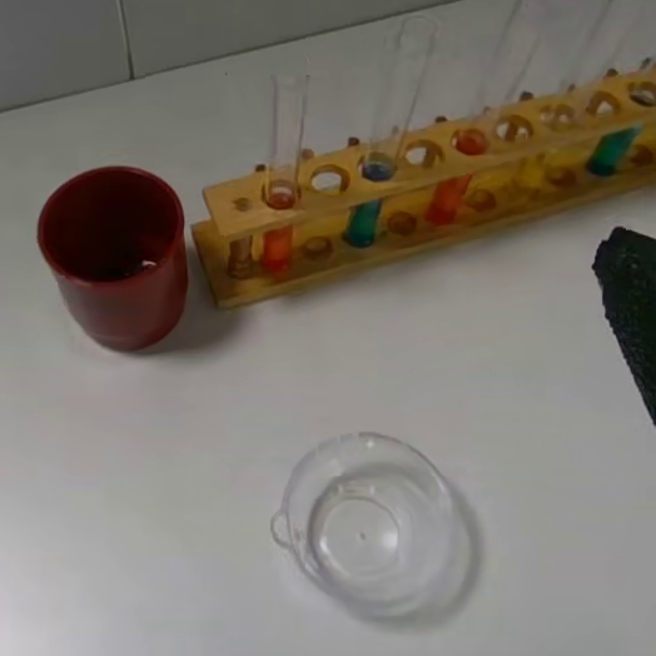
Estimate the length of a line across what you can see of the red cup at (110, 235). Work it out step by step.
Actual size: about 11.0 cm
Opposite edges: (106, 168), (119, 349)
Apparent size = sqrt((119 - 106)^2 + (349 - 168)^2) = 181 px
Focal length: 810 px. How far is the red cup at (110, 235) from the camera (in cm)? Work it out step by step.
Distance = focal length * actual size / apparent size = 810 * 11.0 / 181 = 49.2 cm
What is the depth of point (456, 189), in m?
0.511
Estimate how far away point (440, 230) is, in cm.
54.3
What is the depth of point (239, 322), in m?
0.524
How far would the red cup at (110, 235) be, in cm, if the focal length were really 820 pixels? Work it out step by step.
Distance = focal length * actual size / apparent size = 820 * 11.0 / 181 = 49.8 cm
